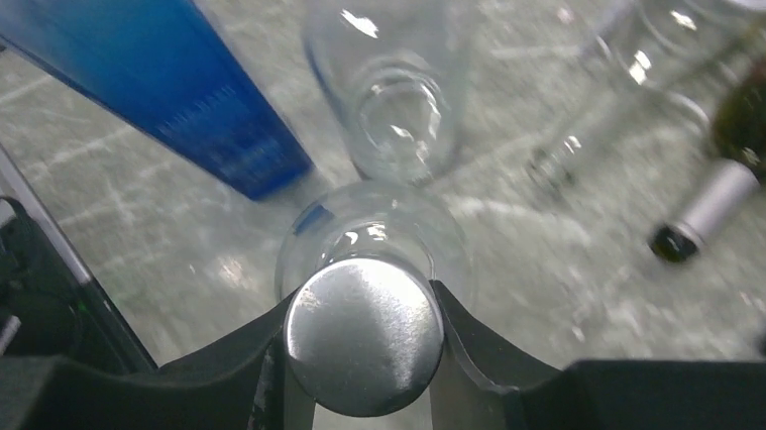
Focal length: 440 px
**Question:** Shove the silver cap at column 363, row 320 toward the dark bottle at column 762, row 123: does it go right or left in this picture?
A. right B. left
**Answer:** A. right

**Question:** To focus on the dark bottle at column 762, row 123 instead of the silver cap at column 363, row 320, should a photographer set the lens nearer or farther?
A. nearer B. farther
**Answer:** B. farther

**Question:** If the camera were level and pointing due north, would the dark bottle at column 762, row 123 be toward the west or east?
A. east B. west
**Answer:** A. east

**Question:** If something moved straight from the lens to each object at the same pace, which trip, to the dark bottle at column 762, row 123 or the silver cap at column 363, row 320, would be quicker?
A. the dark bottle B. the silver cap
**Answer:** B. the silver cap

